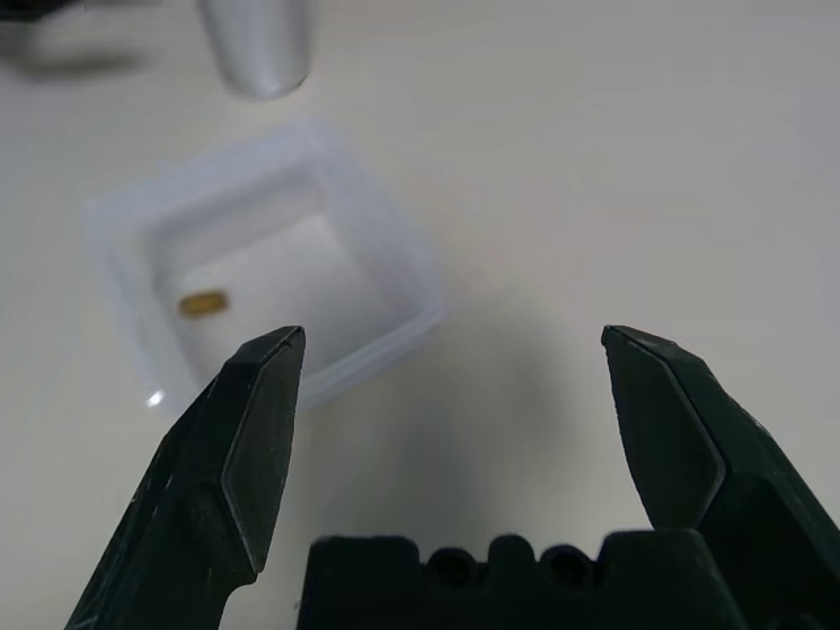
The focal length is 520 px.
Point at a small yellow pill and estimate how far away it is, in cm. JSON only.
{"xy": [204, 302], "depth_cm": 22.8}
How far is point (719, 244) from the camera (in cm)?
24.1
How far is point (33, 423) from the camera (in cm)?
19.9
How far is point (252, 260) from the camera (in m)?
0.24
